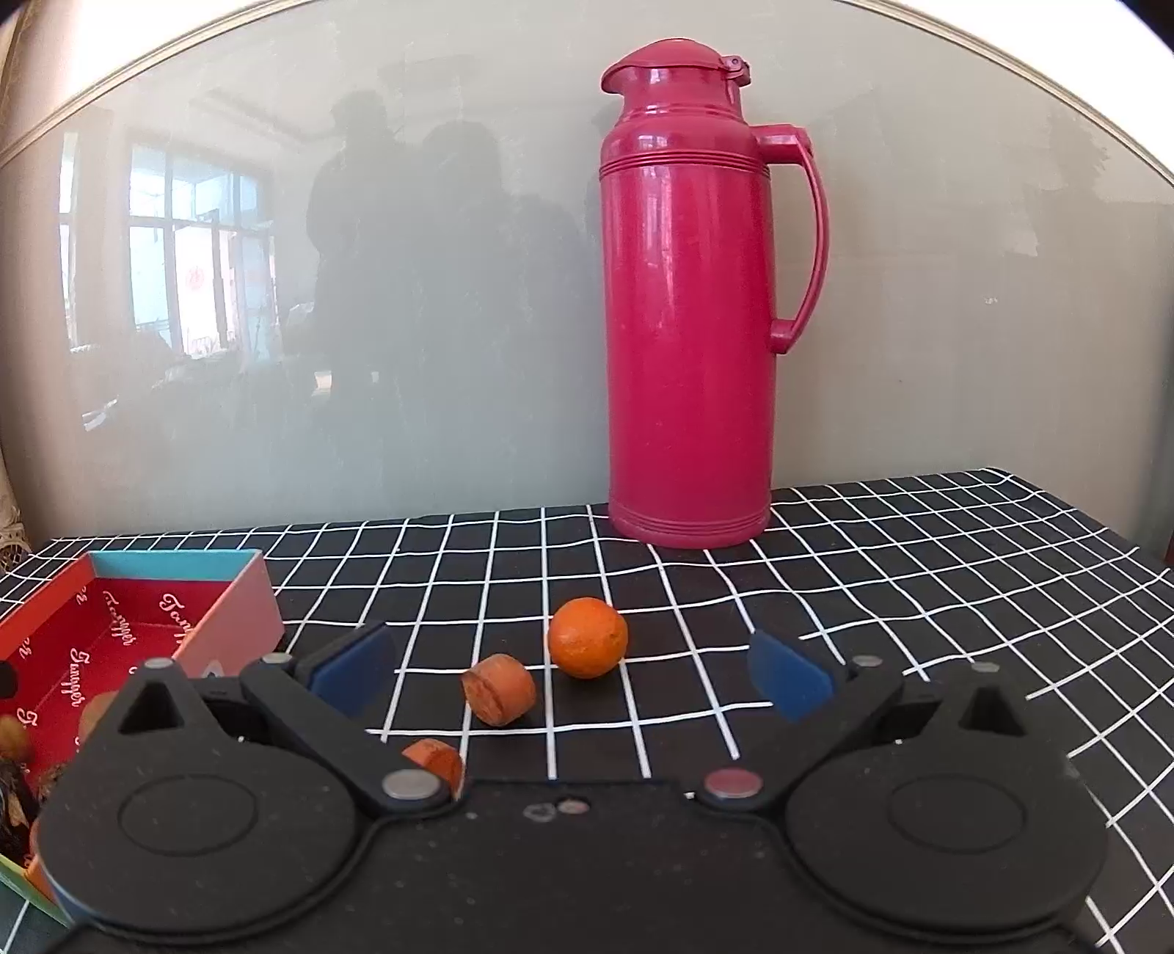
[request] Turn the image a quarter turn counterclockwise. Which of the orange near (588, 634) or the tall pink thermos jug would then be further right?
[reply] the orange
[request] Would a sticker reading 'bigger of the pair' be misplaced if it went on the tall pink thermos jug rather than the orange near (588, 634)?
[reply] no
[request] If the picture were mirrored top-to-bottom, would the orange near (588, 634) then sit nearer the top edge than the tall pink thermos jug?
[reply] yes
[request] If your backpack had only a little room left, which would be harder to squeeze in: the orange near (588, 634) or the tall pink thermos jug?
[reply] the tall pink thermos jug
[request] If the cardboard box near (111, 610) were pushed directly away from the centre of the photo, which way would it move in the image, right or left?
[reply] left
